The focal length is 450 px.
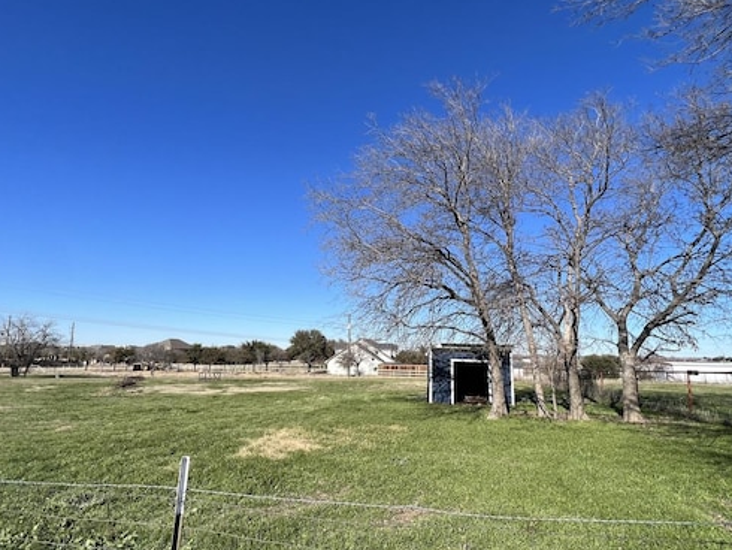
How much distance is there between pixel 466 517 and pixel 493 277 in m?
10.1

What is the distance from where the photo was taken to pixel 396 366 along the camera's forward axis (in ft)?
180

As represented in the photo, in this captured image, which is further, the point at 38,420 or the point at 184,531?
the point at 38,420

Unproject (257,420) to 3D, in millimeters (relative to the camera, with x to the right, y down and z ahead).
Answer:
(-3260, 4407, 13516)

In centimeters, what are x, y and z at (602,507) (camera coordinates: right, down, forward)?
(284, 278, 532)

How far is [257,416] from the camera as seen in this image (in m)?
14.7

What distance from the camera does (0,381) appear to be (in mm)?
33607

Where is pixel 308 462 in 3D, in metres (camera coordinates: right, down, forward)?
(-1.03, 3.37, 8.00)

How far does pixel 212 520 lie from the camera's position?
4957mm

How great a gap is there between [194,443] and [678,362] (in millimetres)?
50814

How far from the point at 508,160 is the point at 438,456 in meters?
9.77

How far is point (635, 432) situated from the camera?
11.2m

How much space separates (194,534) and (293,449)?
481 centimetres

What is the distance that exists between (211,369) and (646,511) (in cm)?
6156

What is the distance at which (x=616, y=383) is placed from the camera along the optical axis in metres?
27.7

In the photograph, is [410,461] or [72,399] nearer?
[410,461]

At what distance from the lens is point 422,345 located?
14313 mm

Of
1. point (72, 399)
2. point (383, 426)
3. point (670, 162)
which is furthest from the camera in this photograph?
point (72, 399)

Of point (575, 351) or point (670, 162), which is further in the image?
point (575, 351)

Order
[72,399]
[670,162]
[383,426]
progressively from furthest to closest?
[72,399] → [383,426] → [670,162]

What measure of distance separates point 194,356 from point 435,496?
6920 cm

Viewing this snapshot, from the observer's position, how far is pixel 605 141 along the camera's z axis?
557 inches

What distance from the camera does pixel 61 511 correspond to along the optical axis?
5.20m
